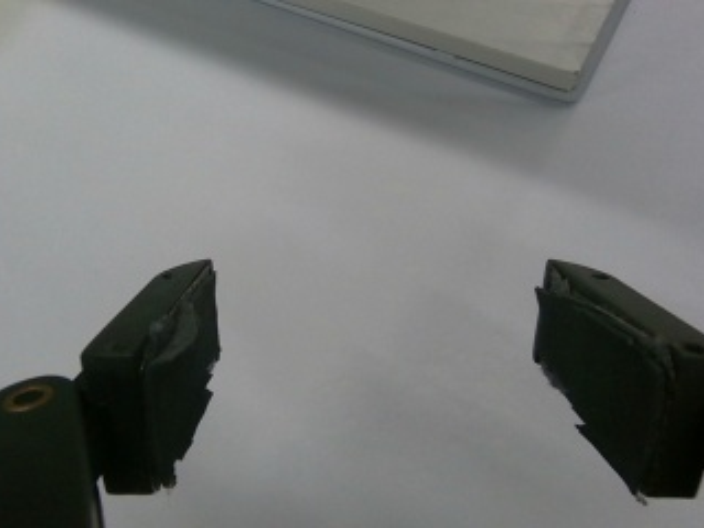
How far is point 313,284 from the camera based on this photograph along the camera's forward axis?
17.6 centimetres

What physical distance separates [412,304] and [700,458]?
0.345ft

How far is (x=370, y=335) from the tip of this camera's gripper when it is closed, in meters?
0.057

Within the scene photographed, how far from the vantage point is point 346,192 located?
0.629 feet

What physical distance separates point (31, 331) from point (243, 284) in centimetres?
8.4

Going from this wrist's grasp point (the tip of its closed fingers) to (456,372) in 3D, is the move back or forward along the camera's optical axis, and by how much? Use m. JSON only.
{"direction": "forward", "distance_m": 0.047}

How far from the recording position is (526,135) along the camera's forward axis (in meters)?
0.196

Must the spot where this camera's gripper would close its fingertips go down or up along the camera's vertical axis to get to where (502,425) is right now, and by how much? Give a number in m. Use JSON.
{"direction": "down", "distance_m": 0.042}

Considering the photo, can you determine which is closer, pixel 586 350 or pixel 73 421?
pixel 73 421

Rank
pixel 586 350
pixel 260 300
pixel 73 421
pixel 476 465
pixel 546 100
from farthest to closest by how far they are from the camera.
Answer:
pixel 546 100, pixel 260 300, pixel 476 465, pixel 586 350, pixel 73 421

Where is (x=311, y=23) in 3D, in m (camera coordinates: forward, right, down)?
(0.233, -0.020, -0.118)

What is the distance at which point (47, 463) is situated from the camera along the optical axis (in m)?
0.053

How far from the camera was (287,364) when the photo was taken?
0.542ft

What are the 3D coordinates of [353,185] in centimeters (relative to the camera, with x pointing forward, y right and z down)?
(19.3, 0.0, -3.1)

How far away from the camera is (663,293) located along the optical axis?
16.5 cm

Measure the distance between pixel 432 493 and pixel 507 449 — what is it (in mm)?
27

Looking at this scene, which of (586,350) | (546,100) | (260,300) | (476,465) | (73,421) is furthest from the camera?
(546,100)

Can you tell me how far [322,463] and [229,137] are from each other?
14.0 centimetres

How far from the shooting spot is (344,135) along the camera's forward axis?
0.204 m

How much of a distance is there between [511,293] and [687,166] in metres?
0.087

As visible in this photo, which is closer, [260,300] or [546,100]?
[260,300]

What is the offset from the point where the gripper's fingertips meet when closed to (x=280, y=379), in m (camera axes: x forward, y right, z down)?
(0.050, -0.029, 0.031)

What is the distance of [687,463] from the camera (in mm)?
70

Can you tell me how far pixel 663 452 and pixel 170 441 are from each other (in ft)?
0.240

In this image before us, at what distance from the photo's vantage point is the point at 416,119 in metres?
0.204

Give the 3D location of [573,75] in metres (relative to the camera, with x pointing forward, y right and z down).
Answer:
(0.190, 0.087, -0.074)

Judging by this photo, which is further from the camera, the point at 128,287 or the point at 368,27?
the point at 368,27
